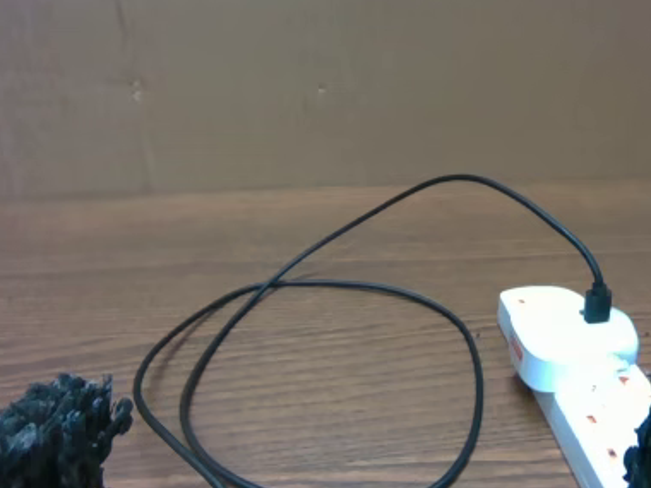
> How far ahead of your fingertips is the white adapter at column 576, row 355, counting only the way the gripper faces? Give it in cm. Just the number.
17.3
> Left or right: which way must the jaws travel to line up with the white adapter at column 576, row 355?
right
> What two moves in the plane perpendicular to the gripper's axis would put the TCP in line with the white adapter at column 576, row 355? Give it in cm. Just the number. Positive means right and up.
10.6, -13.2
